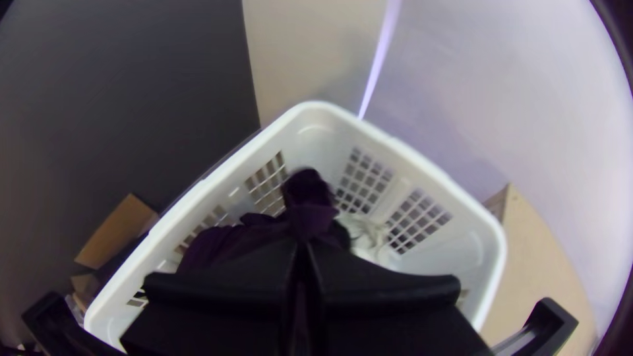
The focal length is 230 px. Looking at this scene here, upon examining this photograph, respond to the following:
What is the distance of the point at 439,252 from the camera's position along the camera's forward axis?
34.1cm

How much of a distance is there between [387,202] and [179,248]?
350mm

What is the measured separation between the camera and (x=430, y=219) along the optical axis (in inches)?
13.05

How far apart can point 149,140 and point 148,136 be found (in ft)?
0.07

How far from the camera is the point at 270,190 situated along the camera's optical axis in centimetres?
39.9

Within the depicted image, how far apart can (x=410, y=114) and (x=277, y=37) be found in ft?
1.69

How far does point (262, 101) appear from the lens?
108.2 cm

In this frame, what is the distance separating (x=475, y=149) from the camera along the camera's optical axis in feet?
1.43

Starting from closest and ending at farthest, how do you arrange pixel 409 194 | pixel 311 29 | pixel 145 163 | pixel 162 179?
1. pixel 409 194
2. pixel 311 29
3. pixel 145 163
4. pixel 162 179

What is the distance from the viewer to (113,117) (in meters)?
0.57

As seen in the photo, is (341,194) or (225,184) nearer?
(225,184)

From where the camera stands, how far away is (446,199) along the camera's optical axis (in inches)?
11.35

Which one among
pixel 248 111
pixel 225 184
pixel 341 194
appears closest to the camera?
pixel 225 184

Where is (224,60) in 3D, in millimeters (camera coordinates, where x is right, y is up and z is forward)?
(-308, 495, 792)

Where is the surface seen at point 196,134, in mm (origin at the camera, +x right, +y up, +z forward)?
(-486, 226, 974)

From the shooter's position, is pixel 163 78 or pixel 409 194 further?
pixel 163 78

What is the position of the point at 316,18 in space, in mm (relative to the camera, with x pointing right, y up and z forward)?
(44, 459, 517)

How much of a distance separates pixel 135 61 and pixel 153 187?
0.66 metres

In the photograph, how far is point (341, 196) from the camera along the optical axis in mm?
472

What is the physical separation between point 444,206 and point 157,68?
2.869 feet

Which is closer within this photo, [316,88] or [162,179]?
[316,88]

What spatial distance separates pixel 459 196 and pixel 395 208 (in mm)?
131

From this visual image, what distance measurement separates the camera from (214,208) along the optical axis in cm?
30.5
